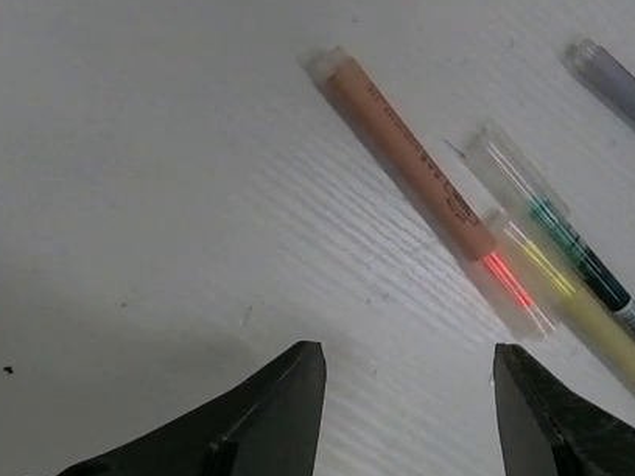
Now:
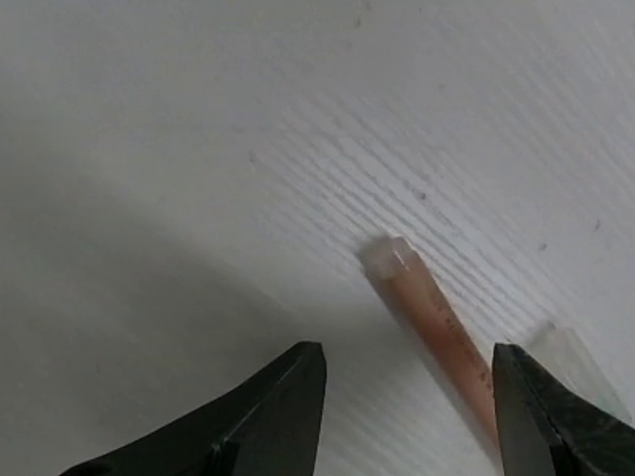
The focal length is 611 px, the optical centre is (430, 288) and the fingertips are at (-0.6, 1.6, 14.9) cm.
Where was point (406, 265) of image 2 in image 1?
[344, 65]
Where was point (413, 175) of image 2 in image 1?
[344, 2]
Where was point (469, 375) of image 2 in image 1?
[412, 162]
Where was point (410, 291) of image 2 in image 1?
[348, 86]
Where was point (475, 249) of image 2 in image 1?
[404, 61]
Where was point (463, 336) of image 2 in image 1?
[400, 123]
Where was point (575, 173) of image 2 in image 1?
[484, 0]
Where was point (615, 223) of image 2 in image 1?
[527, 42]
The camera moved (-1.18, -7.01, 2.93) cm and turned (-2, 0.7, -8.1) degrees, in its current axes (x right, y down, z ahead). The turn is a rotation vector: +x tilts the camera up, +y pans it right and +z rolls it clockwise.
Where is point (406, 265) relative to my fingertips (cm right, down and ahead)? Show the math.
In image 1: (344, 65)
Lens distortion: small
Corrected for the turn = (344, 65) rotated by (2, -0.7, 8.1) degrees = (369, 30)
Shift in y = 30 - 265 = -235 px
Pixels from centre = 30 - 288 = -258 px
Depth = (focal length * move down - pixels from centre * move ahead) / shift = (611 * (-7.01) - (-258) * 2.93) / (-235) = (-4283.11 - (-755.94)) / (-235) = -3527.17 / (-235) = 15.0 cm
Right of the camera = (x - centre x) * depth / focal length = (406 - 430) * 15.0 / 611 = -0.6 cm
Down from the camera = (y - centre y) * depth / focal length = (265 - 288) * 15.0 / 611 = -0.6 cm
Offset = (right, down, depth) - fingertips = (-0.6, -0.6, 15.0) - (-0.6, 1.6, 14.9) = (0.0, -2.2, 0.1) cm
Is that point where the fingertips would close? no
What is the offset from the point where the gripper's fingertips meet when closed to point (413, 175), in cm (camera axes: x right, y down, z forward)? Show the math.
In image 1: (344, 2)
Lens distortion: small
Corrected for the turn = (344, 2) rotated by (2, -0.7, 8.1) degrees = (378, -35)
Shift in y = -35 - 175 = -210 px
Pixels from centre = -35 - 288 = -323 px
Depth = (focal length * move down - pixels from centre * move ahead) / shift = (611 * (-7.01) - (-323) * 2.93) / (-210) = (-4283.11 - (-946.39)) / (-210) = -3336.72 / (-210) = 15.9 cm
Right of the camera = (x - centre x) * depth / focal length = (413 - 430) * 15.9 / 611 = -0.4 cm
Down from the camera = (y - centre y) * depth / focal length = (175 - 288) * 15.9 / 611 = -2.9 cm
Offset = (right, down, depth) - fingertips = (-0.4, -2.9, 15.9) - (-0.6, 1.6, 14.9) = (0.2, -4.5, 1.0) cm
Is that point where the fingertips would close? no
